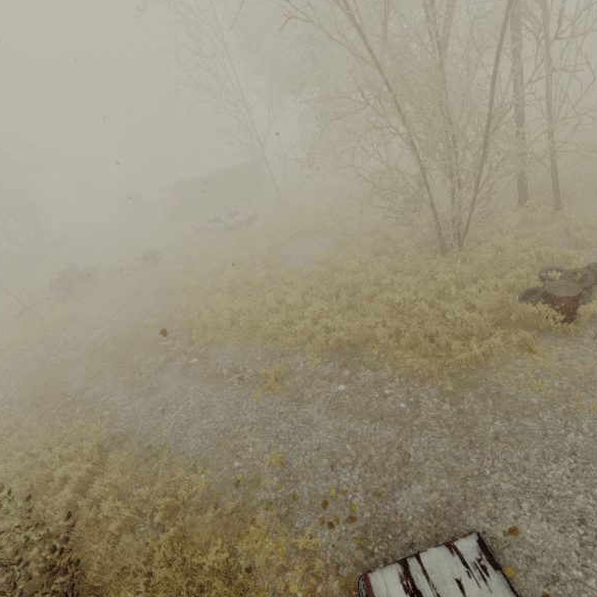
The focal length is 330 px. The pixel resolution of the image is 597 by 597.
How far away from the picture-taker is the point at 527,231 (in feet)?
33.3

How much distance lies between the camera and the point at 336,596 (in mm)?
4516

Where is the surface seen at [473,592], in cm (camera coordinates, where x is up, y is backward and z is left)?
(-322, -354, -192)

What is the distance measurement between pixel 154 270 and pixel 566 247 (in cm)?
1816

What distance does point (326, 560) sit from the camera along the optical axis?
16.0 feet

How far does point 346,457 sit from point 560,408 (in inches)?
149

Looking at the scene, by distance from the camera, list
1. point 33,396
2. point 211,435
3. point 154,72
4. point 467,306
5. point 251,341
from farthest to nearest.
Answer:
point 154,72 → point 33,396 → point 251,341 → point 467,306 → point 211,435

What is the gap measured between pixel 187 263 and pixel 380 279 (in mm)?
10468

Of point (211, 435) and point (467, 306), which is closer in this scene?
point (211, 435)

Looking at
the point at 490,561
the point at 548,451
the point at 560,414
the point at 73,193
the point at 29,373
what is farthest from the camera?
the point at 73,193

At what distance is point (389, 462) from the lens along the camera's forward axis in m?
5.84

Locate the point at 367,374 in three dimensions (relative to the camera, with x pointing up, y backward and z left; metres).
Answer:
(-1.80, -7.68, -1.62)

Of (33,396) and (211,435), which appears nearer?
(211,435)

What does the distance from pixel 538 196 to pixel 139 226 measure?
88.8 ft

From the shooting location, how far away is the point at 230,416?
7.85 meters

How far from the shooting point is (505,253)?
358 inches

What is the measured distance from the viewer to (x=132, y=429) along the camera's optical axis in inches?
333

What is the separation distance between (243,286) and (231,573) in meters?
9.56

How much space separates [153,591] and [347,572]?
3018mm

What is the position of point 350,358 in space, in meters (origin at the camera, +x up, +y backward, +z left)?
(-1.53, -8.29, -1.31)

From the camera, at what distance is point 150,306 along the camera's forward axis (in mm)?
14646

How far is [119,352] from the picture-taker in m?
12.0

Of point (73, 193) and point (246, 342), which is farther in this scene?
point (73, 193)
